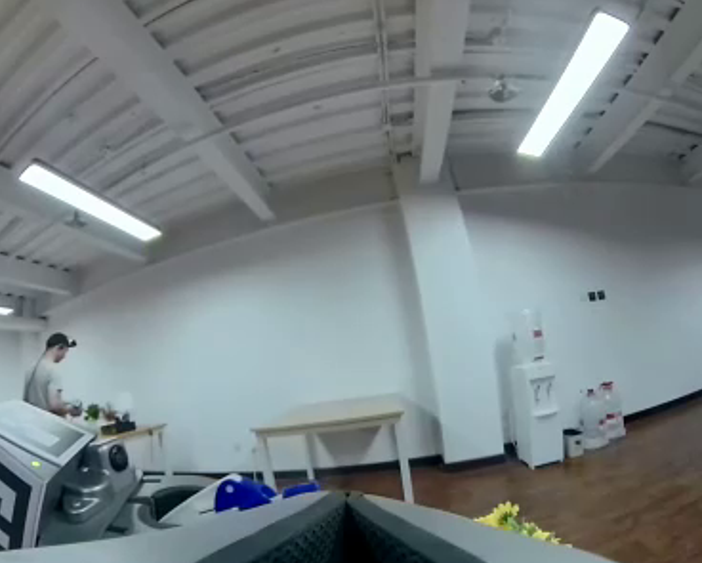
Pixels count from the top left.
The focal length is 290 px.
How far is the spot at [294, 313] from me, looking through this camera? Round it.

9 ft.

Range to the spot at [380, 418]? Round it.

5 ft.

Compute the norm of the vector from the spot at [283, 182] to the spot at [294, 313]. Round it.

5 ft.

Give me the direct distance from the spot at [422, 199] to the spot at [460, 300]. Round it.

3 ft.

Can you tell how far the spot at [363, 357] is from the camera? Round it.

8 ft.

